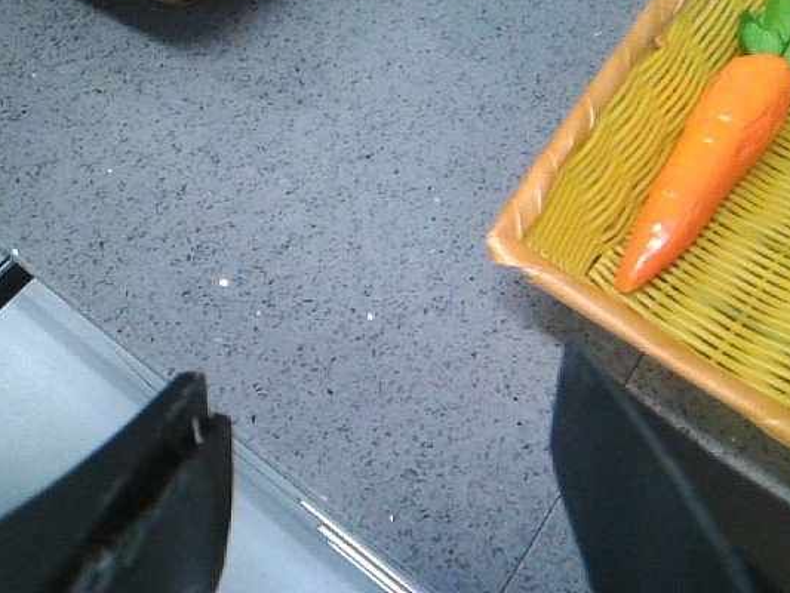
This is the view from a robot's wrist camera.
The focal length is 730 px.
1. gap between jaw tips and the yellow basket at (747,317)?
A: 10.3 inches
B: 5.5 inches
A
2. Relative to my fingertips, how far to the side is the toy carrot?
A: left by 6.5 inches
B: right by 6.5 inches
B
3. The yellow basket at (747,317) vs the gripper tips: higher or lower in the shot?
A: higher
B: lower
A
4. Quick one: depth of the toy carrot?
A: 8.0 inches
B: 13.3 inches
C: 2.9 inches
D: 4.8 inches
B
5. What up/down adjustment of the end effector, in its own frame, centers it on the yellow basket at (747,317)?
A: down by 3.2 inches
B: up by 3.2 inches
A
